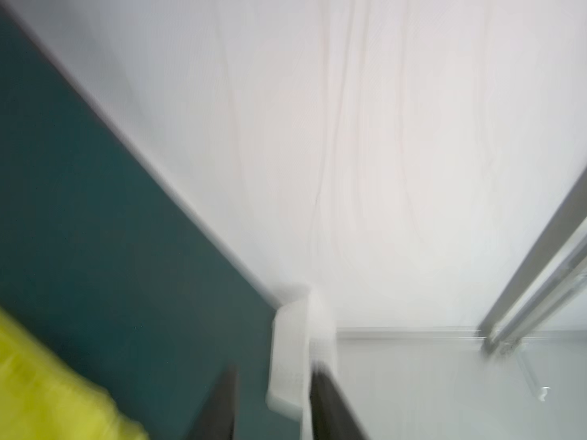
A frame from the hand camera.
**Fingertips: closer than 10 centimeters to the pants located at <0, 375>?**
nope

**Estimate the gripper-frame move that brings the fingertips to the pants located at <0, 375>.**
19.9 centimeters to the left; 8.5 centimeters down; 6.8 centimeters forward

